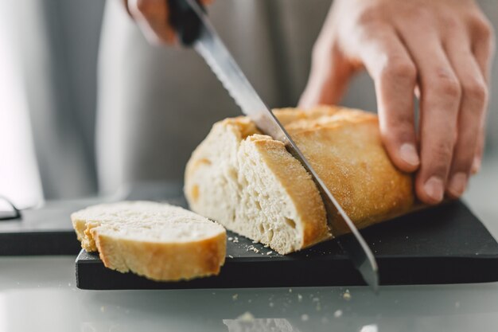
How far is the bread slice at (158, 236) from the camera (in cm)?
35.2
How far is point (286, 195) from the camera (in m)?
0.400
